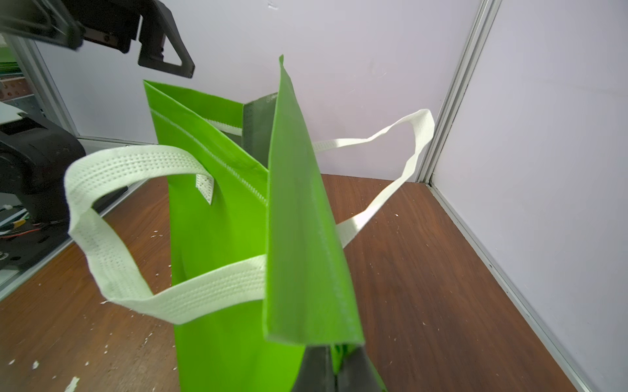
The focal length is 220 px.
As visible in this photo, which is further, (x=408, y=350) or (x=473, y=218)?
(x=473, y=218)

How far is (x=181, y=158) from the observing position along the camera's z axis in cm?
12.7

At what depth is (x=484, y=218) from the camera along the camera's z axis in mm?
463

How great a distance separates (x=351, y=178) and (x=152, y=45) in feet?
1.691

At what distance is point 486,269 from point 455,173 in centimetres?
24.3

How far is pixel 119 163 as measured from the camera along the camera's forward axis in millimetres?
103

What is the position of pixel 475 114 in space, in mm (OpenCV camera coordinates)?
(360, -179, 513)

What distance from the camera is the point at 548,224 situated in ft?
1.129

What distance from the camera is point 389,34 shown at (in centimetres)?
51.3

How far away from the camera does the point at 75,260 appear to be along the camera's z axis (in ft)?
1.107

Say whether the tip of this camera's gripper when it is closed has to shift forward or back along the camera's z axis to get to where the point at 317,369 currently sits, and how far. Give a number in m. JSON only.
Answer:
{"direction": "back", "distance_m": 0.046}

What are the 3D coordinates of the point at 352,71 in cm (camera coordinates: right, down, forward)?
(7.7, -29.2, 54.9)

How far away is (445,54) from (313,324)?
26.23 inches

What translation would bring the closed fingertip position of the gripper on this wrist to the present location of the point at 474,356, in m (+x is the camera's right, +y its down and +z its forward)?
(0.197, 0.143, 0.188)

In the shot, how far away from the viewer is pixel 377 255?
1.366 ft

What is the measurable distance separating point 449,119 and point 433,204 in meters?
0.217

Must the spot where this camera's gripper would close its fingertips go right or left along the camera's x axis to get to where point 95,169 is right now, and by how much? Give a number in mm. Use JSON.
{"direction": "left", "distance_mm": 102}

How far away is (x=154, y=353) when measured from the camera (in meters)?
0.250

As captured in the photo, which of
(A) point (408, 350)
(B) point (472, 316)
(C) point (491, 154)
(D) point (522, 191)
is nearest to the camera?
(A) point (408, 350)

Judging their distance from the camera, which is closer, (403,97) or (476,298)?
(476,298)

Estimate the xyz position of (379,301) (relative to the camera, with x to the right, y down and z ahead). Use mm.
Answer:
(88, 150, 335)

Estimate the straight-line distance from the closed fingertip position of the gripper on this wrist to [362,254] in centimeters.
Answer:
33.1

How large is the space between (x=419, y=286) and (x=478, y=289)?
106 millimetres

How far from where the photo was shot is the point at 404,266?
0.400 meters

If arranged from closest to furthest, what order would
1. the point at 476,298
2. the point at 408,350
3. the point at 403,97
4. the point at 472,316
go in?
1. the point at 408,350
2. the point at 472,316
3. the point at 476,298
4. the point at 403,97

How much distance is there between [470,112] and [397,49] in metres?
0.226

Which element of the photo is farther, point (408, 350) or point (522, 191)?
point (522, 191)
